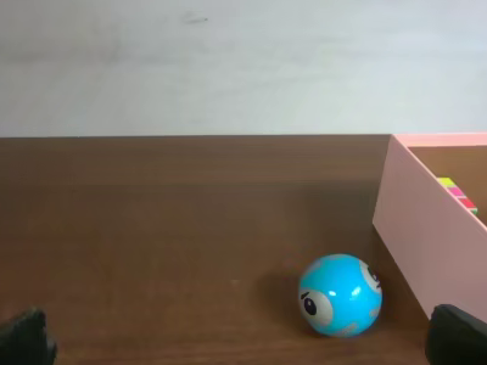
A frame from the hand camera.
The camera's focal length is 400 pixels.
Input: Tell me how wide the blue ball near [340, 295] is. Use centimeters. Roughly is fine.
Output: Approx. 6 cm
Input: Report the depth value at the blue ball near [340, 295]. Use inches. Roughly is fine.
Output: Approx. 10 in
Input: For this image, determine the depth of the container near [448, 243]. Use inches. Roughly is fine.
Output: Approx. 11 in
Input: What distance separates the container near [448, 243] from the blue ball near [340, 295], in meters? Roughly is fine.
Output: Approx. 0.09 m
